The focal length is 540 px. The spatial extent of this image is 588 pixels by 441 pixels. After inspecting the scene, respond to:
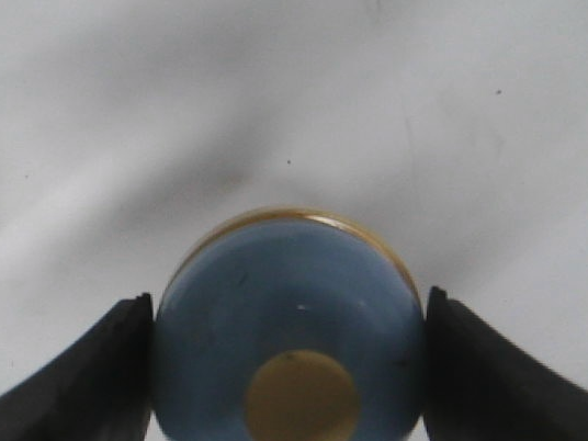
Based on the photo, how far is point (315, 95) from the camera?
18.3 centimetres

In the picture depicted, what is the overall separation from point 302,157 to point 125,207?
6.1 cm

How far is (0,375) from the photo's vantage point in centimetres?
17.8

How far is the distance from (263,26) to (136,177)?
0.065 meters

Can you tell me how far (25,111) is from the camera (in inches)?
6.61

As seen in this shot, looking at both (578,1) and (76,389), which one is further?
(578,1)

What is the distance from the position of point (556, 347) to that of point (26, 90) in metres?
0.210

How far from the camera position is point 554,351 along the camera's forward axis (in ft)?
0.694

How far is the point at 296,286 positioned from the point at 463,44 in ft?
0.433

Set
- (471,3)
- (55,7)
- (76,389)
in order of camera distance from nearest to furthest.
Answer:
1. (76,389)
2. (55,7)
3. (471,3)

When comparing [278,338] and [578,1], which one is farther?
[578,1]

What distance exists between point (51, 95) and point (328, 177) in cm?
9.3

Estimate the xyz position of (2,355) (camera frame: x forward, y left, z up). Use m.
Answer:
(0.177, 0.095, -0.044)

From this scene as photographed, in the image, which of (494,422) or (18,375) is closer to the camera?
(494,422)

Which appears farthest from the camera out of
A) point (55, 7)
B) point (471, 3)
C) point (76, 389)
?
point (471, 3)

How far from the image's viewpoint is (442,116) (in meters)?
0.192

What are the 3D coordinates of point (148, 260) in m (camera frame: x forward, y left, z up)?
(0.181, 0.049, -0.013)

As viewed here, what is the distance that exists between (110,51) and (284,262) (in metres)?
0.109

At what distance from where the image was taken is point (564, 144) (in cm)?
20.1

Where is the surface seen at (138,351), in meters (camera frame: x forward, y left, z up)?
(0.107, 0.031, -0.026)

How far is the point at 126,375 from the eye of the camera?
0.100 metres

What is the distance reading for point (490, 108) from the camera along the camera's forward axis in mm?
194

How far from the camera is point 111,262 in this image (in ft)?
0.588
